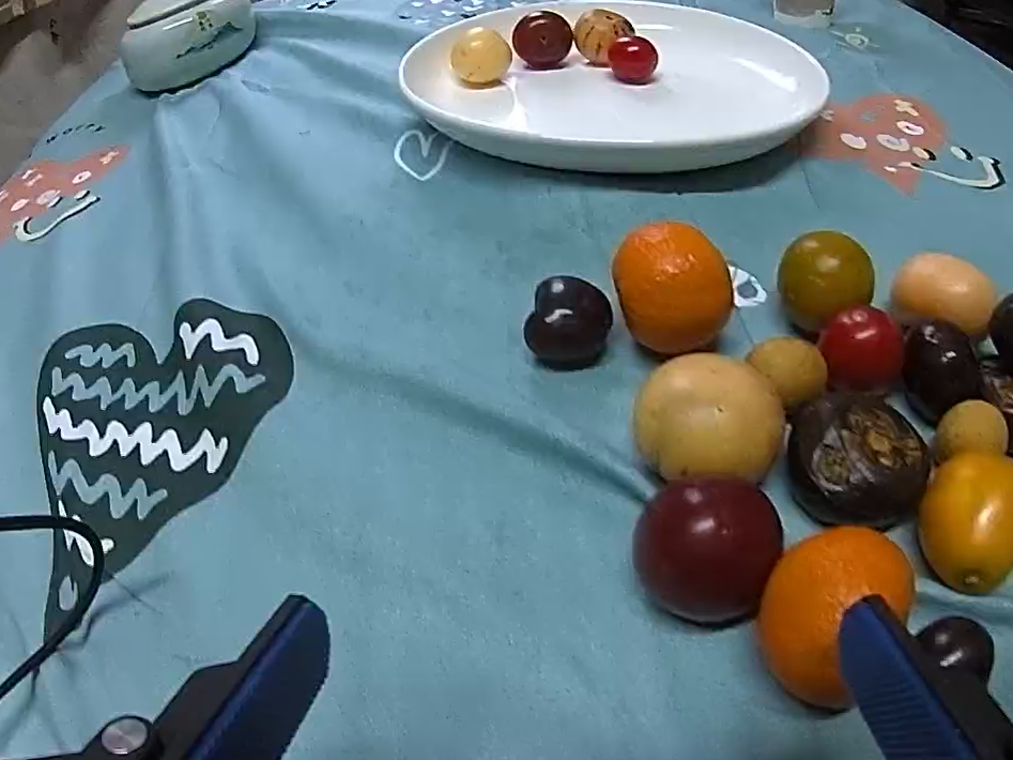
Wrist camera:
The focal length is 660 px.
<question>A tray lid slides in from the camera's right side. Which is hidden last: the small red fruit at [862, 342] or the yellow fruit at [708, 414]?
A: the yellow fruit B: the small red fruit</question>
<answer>A</answer>
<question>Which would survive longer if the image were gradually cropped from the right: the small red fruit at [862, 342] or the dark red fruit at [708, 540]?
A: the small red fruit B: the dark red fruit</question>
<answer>B</answer>
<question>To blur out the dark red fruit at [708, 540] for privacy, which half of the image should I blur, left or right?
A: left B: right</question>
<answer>B</answer>
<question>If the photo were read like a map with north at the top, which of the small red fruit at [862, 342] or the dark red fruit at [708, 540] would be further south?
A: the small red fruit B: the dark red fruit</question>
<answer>B</answer>
